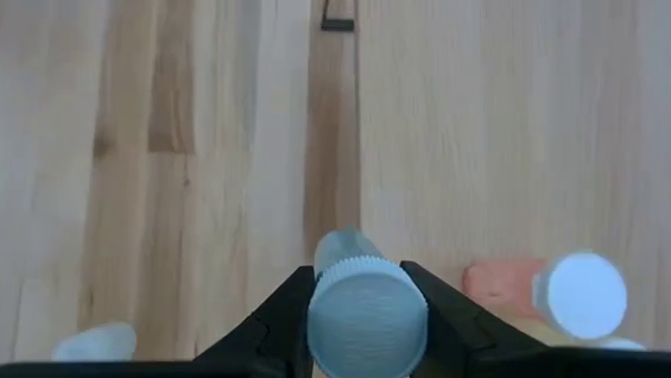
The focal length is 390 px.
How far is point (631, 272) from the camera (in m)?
0.187
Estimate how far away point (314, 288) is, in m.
0.091
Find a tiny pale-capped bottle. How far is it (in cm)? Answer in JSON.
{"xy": [366, 321], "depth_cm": 7.9}
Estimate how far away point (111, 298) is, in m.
0.306
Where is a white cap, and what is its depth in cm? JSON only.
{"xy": [545, 291], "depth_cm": 11.9}
